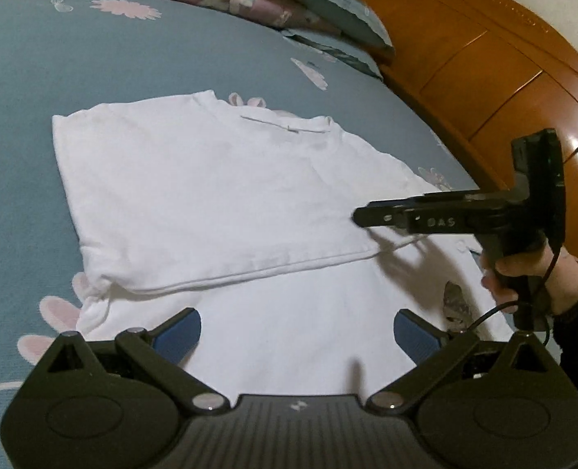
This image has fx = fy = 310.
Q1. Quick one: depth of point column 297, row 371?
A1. Looks like 157 millimeters.

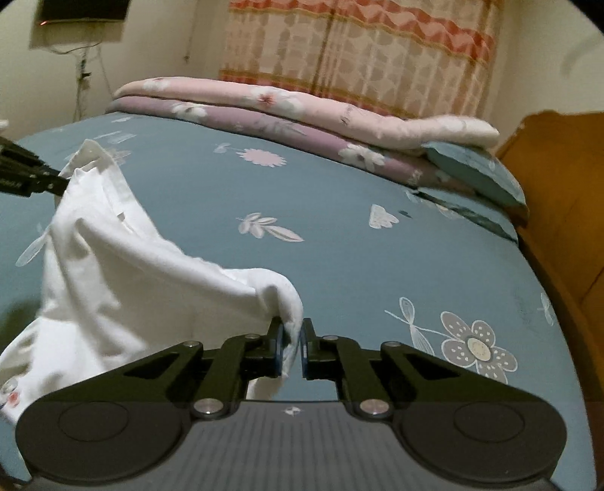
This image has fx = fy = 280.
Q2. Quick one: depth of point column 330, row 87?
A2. Looks like 2063 millimeters.

